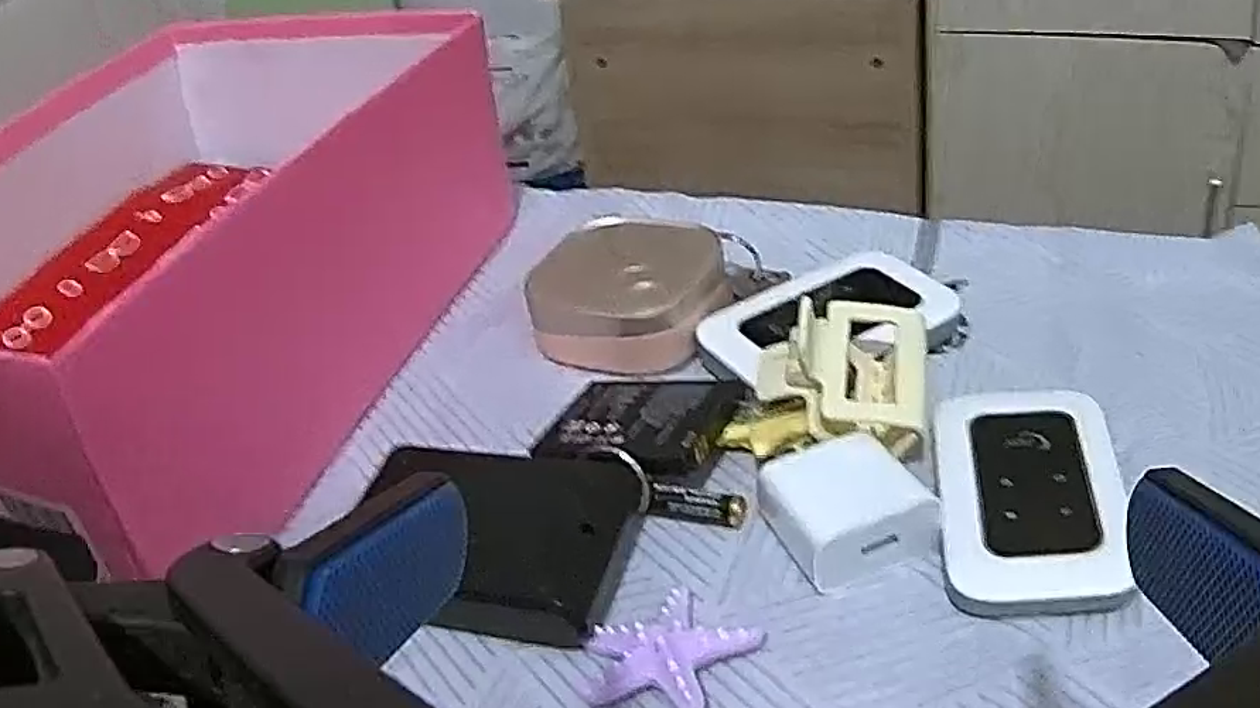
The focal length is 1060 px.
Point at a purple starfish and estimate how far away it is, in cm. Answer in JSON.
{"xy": [671, 660], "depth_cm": 28.4}
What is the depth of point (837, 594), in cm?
31.0
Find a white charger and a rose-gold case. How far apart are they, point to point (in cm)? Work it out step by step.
White charger: at (847, 512), depth ≈ 31.2 cm
Rose-gold case: at (628, 313), depth ≈ 40.2 cm
Offset across the image ≈ 9.6 cm
Depth offset = 40.2 - 31.2 = 9.0 cm
Total distance = sqrt(offset across the image^2 + depth offset^2) = sqrt(9.6^2 + 9.0^2) = 13.2 cm
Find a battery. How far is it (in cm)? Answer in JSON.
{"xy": [699, 508], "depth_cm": 33.1}
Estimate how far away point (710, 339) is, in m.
0.406
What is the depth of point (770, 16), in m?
1.254
